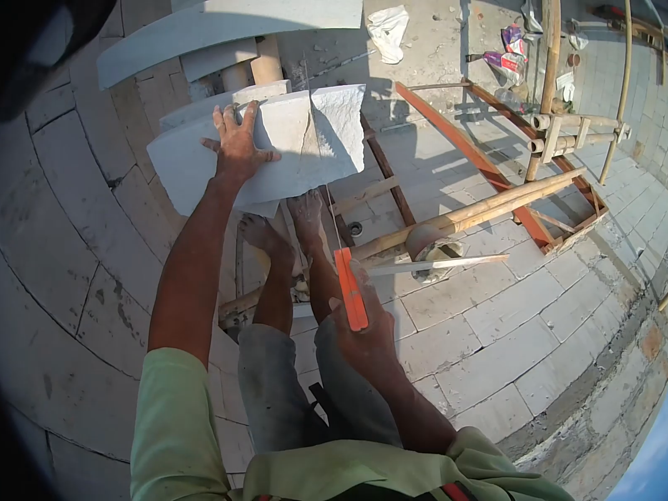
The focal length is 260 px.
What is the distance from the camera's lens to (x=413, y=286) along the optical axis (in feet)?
4.019

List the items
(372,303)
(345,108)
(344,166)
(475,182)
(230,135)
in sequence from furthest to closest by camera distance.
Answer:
(475,182) → (344,166) → (345,108) → (230,135) → (372,303)

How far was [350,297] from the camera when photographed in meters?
0.310

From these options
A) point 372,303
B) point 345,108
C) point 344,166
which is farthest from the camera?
point 344,166

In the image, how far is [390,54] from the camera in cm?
184.9

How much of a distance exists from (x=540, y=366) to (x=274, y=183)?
1197mm

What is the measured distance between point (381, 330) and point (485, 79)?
11.611ft

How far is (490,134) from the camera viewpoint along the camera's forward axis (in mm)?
2254

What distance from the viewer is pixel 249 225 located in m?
0.734

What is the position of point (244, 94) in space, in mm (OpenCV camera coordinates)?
(-190, -308, 421)

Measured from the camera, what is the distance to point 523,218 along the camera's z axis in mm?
1225

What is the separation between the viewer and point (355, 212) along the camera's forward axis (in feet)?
5.255

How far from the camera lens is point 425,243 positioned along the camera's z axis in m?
0.962

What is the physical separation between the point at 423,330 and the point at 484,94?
2.428m

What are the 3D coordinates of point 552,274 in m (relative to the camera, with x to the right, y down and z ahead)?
(1.176, 0.133, 1.009)

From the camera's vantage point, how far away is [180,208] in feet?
1.663

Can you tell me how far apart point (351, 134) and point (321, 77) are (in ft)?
6.736

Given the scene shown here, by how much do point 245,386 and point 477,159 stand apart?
1736 mm

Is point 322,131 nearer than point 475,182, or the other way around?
point 322,131

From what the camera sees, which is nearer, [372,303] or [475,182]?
[372,303]

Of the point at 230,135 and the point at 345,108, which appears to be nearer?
the point at 230,135

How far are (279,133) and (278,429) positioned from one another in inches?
21.24

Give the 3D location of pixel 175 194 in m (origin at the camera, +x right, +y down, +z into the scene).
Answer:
(-0.361, -0.123, 0.488)
